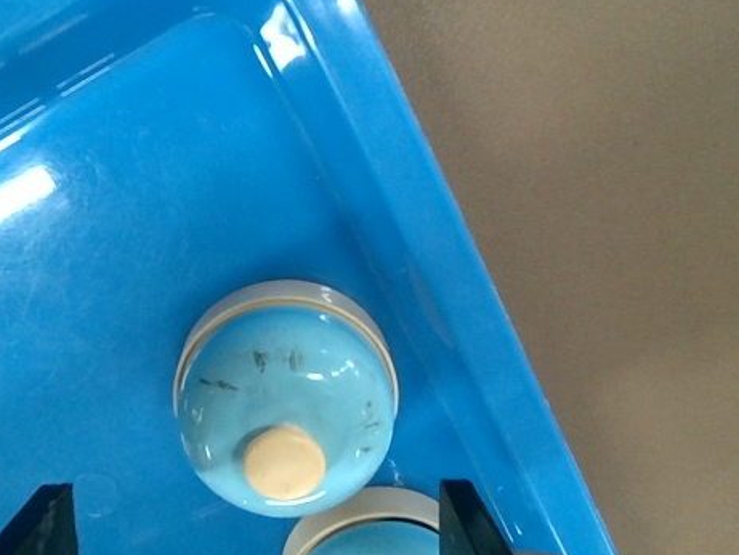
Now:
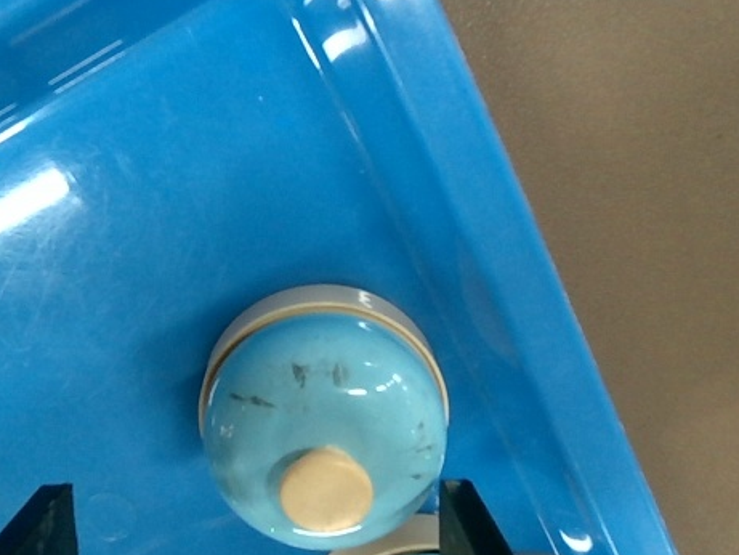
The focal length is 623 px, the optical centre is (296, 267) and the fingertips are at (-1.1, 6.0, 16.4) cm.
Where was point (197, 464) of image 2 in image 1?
[174, 442]
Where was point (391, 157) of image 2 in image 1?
[342, 167]
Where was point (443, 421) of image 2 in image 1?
[391, 399]
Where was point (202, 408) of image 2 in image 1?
[176, 392]
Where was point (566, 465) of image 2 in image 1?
[501, 440]
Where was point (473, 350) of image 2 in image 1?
[421, 337]
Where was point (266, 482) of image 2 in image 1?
[232, 457]
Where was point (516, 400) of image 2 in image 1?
[458, 381]
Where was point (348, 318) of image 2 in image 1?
[303, 310]
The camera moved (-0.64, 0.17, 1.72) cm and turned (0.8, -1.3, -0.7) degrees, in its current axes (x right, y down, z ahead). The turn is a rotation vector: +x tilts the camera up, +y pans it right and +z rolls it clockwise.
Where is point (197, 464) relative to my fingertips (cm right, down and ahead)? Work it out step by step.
In image 1: (174, 442)
Lens distortion: small, but the point shifts too little to triangulate reliably
Depth by eye ~ 17.8 cm
Right of the camera = (x - centre x) * depth / focal length = (197 - 296) * 17.8 / 623 = -2.8 cm
Down from the camera = (y - centre y) * depth / focal length = (464 - 267) * 17.8 / 623 = 5.6 cm
Offset = (right, down, depth) - fingertips = (-2.8, 5.6, 17.8) - (-1.1, 6.0, 16.4) = (-1.7, -0.4, 1.4) cm
Between the fingers? maybe
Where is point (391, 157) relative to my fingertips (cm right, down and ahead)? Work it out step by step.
In image 1: (342, 167)
Lens distortion: small
Without the rotation = (342, 167) rotated by (-0.8, 1.3, 0.7) degrees = (357, 176)
Parallax in x = 357 - 391 = -34 px
Pixels from centre = 357 - 296 = 61 px
Depth = (focal length * move right - pixels from centre * move ahead) / parallax = (623 * (-0.64) - 61 * 1.72) / (-34) = (-398.72 - 104.92) / (-34) = -503.64 / (-34) = 14.8 cm
Right of the camera = (x - centre x) * depth / focal length = (391 - 296) * 14.8 / 623 = 2.3 cm
Down from the camera = (y - centre y) * depth / focal length = (157 - 267) * 14.8 / 623 = -2.6 cm
Offset = (right, down, depth) - fingertips = (2.3, -2.6, 14.8) - (-1.1, 6.0, 16.4) = (3.4, -8.6, -1.6) cm
Between the fingers? no
